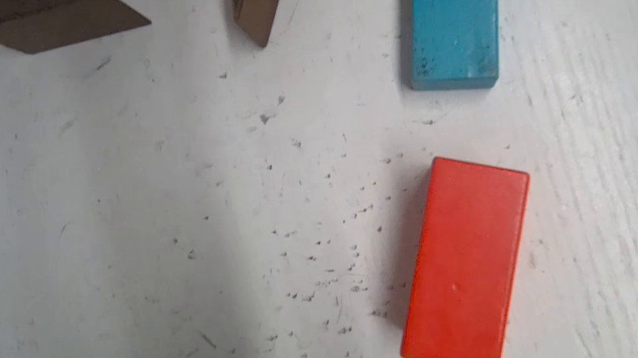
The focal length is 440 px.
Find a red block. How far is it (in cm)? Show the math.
Location: (476, 198)
Edge pixels: (417, 261), (513, 277)
Size in the image = √((513 - 417)² + (277 - 261)²) = 97 px
Physical size ≈ 2.8 cm
Distance from the camera = focal length · physical size / size in the image = 440 · 2.8 / 97 = 12.7 cm
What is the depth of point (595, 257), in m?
0.154
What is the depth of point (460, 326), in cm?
13.3
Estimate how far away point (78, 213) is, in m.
0.196
